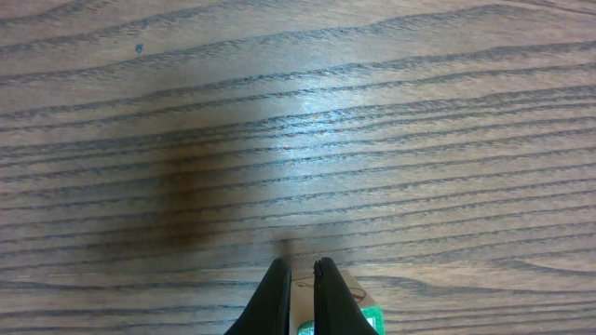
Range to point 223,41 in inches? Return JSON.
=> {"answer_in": 4.5}
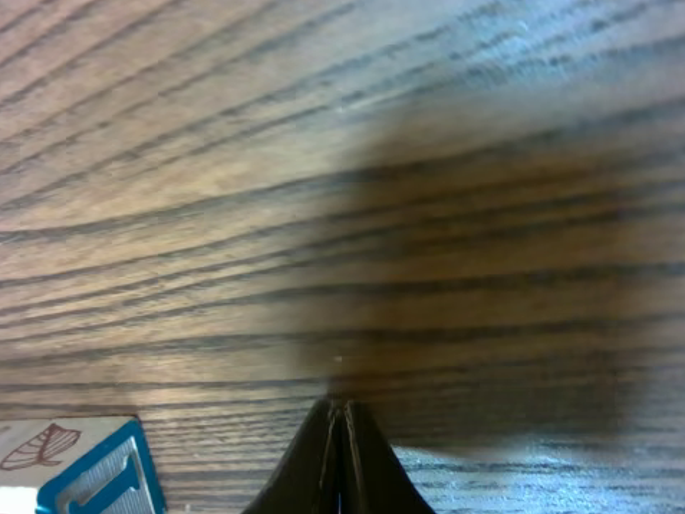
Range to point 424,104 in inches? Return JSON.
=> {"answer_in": 3.2}
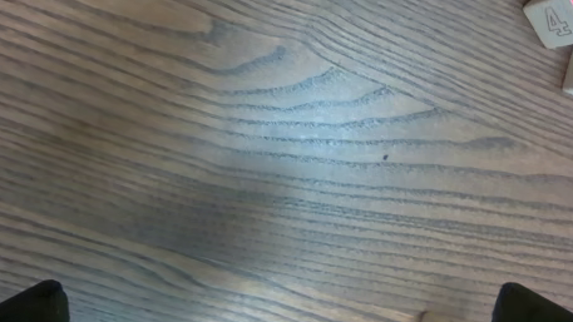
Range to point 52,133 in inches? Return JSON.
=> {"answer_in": 7.7}
